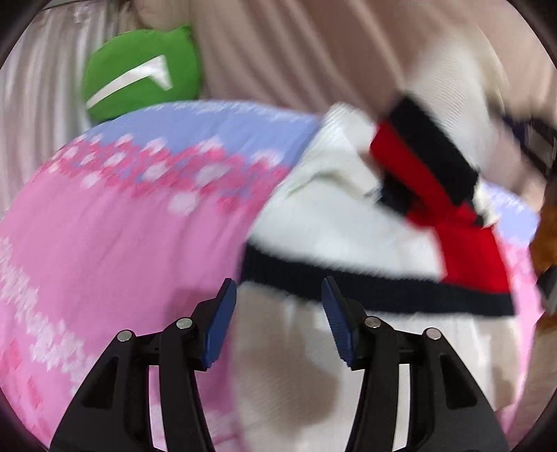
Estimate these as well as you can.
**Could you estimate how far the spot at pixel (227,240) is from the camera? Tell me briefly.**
Its depth is about 7.6 in.

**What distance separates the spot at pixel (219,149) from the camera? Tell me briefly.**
About 10.9 in from the camera.

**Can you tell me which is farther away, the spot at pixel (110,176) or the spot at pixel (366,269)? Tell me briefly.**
The spot at pixel (110,176) is deeper.

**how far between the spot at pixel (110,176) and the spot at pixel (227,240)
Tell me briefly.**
Roughly 8.7 in.

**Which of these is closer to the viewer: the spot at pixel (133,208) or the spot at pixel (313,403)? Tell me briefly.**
The nearer one is the spot at pixel (313,403).

